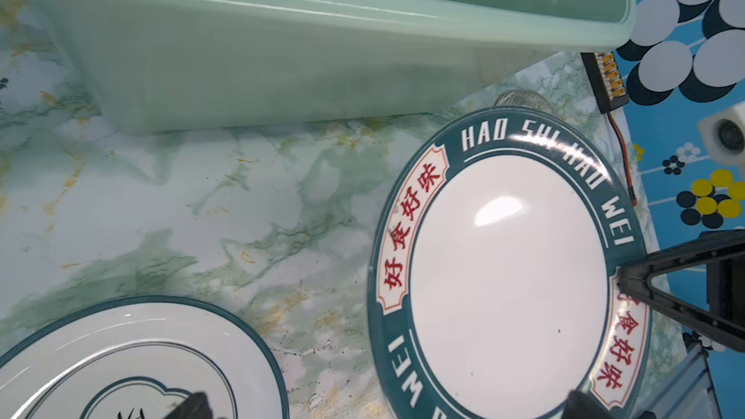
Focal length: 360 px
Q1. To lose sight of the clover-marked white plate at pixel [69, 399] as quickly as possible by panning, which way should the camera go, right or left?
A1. Right.

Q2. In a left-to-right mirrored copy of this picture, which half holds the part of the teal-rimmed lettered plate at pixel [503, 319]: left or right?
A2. Left.

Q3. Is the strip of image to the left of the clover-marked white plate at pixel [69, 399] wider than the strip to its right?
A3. No.

